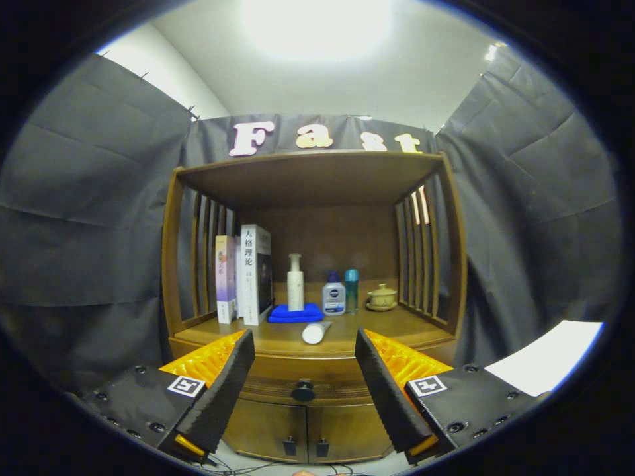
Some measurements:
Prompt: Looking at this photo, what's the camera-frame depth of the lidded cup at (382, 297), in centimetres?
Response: 54.5

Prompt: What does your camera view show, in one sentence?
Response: It shows a gripper's open jaws facing a wooden cabinet whose open shelf holds books, bottles, a blue cloth and a small lidded pot.

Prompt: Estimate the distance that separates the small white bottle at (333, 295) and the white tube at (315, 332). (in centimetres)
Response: 20.6

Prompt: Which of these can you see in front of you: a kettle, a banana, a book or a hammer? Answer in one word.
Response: Book

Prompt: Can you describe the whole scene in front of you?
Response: A wooden cabinet with an open shelf holds upright books on the left, several bottles, a folded blue cloth, a white tube-like item and a small lidded pot. Large decorative letters stand on top of the cabinet, and dark cloth hangs around it. The two jaws of a gripper reach in from the bottom of the view.

